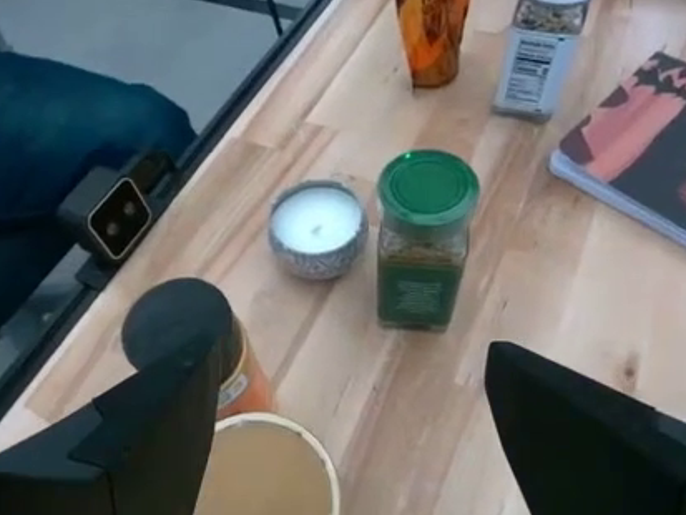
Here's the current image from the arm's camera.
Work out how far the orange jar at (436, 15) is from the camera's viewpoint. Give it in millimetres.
Around 400 millimetres
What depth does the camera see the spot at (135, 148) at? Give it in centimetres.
Around 64.5 centimetres
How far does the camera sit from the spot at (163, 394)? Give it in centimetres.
Around 7.5 centimetres
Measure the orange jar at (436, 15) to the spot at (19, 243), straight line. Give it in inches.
Around 23.8 inches
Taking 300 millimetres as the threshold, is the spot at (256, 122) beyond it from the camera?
Yes
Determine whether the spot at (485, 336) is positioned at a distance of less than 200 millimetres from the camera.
No
